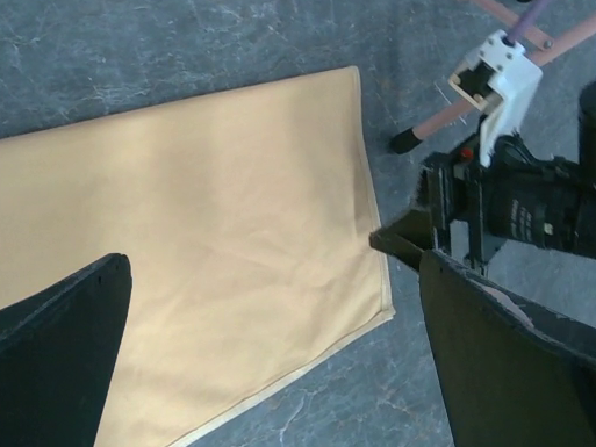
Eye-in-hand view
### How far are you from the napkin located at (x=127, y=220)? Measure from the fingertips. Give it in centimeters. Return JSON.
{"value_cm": 21.3}

